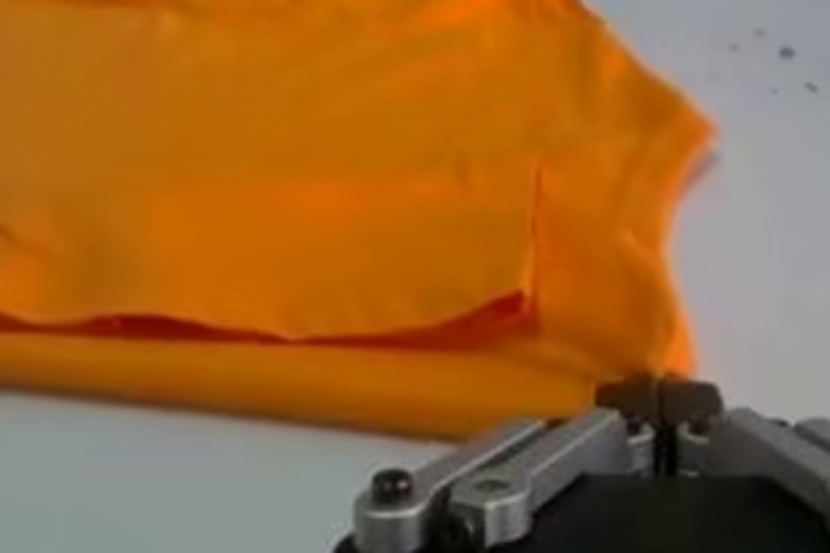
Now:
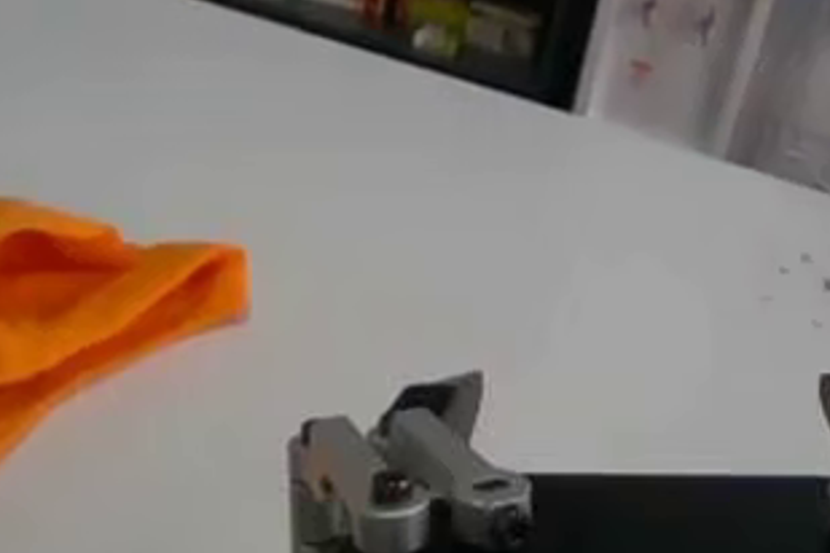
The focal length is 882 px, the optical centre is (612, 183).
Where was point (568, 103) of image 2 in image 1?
out of view
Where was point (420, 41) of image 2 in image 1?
out of view
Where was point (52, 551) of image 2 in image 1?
out of view
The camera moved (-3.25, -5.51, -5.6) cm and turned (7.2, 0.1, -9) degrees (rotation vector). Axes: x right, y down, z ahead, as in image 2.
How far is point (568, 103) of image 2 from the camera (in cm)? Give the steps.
Match in image 1: out of view, so can't triangulate
Depth by eye ≈ 185.0 cm
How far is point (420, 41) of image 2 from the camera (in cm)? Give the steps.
Match in image 1: out of view, so can't triangulate
Depth by eye ≈ 176.5 cm
